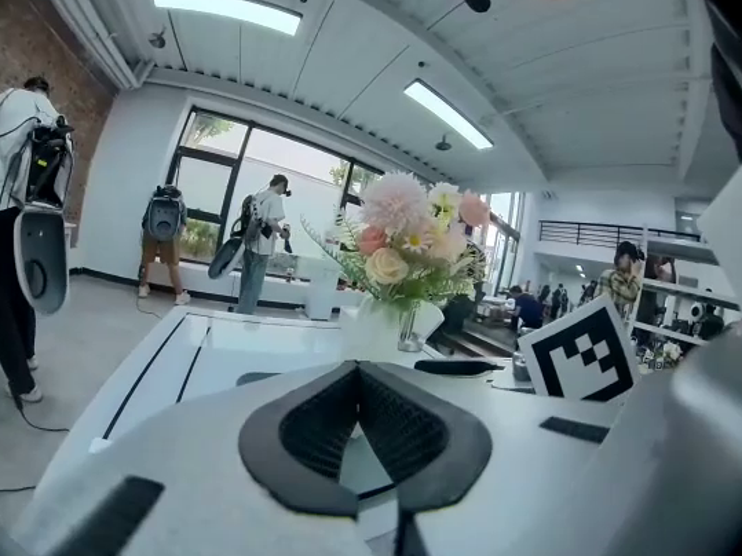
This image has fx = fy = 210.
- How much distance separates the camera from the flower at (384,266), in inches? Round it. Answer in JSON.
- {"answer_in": 8}
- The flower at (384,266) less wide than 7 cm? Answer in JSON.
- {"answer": true}
